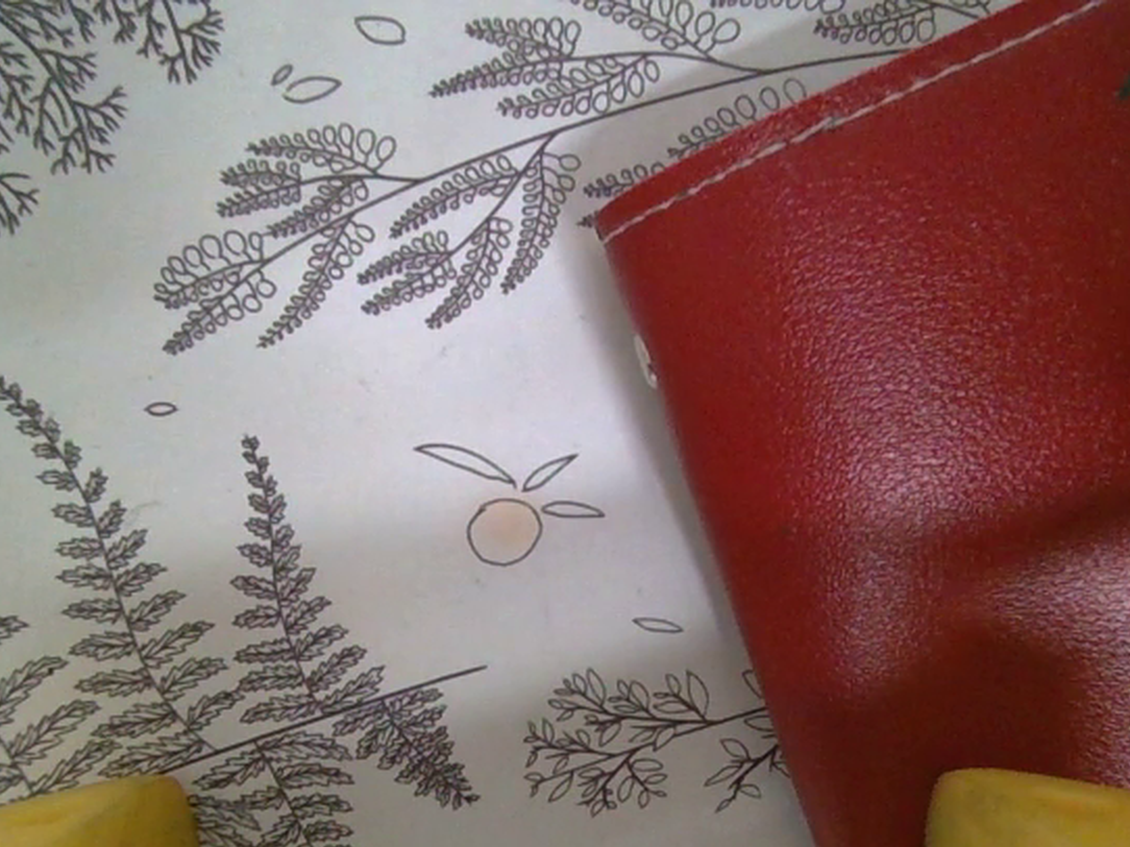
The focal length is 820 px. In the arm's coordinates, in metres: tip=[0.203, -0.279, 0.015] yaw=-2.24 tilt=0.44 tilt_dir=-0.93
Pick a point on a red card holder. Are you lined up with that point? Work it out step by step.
Red card holder: at (928, 301)
Going straight down, the gripper lands at: (583, 786)
Offset right in the picture: about 0.031 m
Offset up in the picture: about 0.054 m
Picture right, in the arm's axes = (cos(yaw), sin(yaw)) = (cos(-2.24), sin(-2.24)) = (-0.620, -0.784)
Picture up, in the arm's axes = (-sin(yaw), cos(yaw)) = (0.784, -0.620)
Move = offset right * picture right + offset up * picture up = 0.031 * (-0.620, -0.784) + 0.054 * (0.784, -0.620) = (0.023, -0.058) m
Goal = tip + move = (0.203, -0.279) + (0.023, -0.058) = (0.226, -0.337) m
Distance to move = sqrt(0.023^2 + (-0.058)^2) = 0.062 m
Lined up (within 0.02 m)? 0.062 >= 0.02, so no
